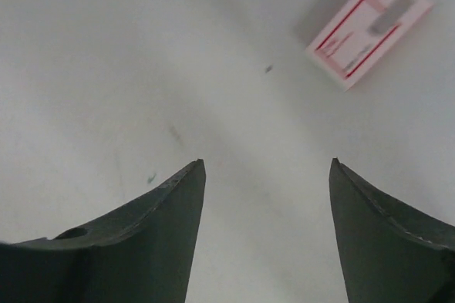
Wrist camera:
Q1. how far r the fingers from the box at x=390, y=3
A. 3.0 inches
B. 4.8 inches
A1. B

